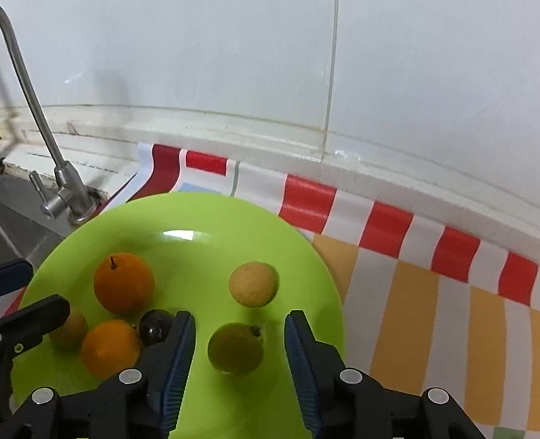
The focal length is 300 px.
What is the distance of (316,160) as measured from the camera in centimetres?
23.4

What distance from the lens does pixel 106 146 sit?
306 millimetres

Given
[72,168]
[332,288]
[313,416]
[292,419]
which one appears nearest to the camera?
[313,416]

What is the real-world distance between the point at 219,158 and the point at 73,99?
0.220 m

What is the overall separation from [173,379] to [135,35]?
0.269 metres

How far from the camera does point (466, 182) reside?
0.669 ft

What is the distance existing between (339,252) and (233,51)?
17.3cm

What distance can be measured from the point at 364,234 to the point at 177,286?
147 mm

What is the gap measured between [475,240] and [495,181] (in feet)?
0.171

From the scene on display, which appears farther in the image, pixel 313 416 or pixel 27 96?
pixel 27 96

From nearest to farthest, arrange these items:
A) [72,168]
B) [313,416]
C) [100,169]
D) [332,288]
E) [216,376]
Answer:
[313,416] → [216,376] → [332,288] → [72,168] → [100,169]

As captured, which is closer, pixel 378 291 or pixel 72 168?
pixel 378 291

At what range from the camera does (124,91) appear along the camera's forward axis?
266mm

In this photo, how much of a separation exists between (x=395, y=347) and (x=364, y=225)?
9.9cm

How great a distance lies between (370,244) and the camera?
229 millimetres

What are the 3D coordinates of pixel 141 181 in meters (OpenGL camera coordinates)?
(-0.127, 0.039, -0.280)

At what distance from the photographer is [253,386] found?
148mm

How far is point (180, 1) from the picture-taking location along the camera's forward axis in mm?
183

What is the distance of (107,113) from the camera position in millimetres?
291

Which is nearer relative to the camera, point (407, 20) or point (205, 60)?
point (407, 20)

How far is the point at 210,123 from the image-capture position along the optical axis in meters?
0.259

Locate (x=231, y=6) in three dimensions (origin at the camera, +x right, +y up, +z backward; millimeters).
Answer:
(-23, 155, -179)

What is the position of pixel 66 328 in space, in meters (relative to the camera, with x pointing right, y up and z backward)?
(-0.122, -0.065, -0.144)
